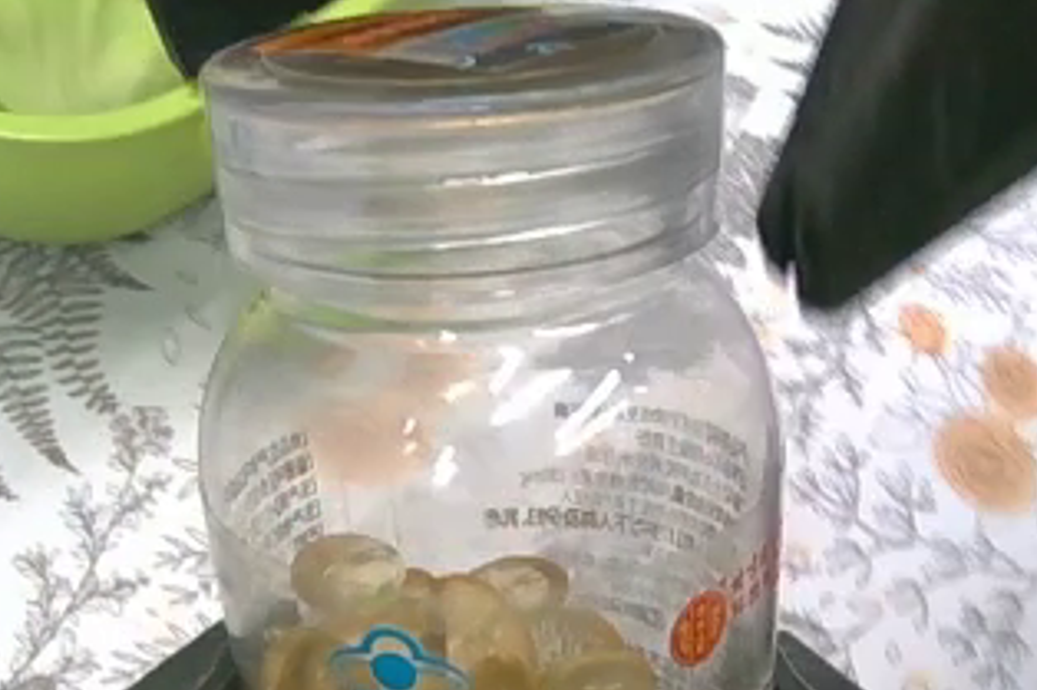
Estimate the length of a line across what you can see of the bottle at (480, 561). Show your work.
Actual size ≈ 4.6 cm
Opposite edges: (219, 561), (777, 561)
Size in pixels = 777 − 219 = 558 px
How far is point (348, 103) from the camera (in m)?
0.084
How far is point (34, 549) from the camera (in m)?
0.350
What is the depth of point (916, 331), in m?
0.471
